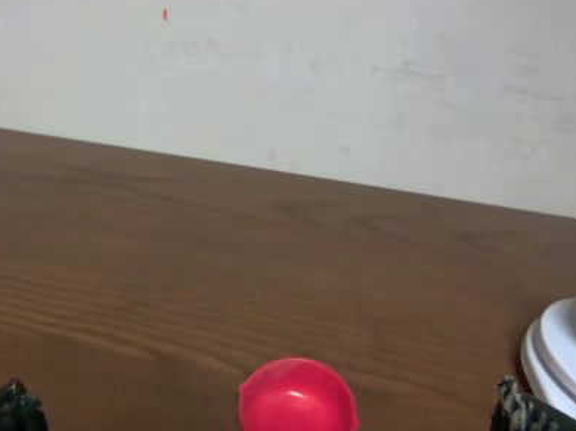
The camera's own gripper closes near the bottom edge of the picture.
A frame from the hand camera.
[request] Where does the scoop sit, left or right, with respect to the gripper? Answer in JSON.
[reply] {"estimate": "right"}
[request] What is the forward (approach-axis) distance from the jaw tips to the scoop? I need it in cm. Answer in JSON.
[reply] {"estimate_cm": 14.7}
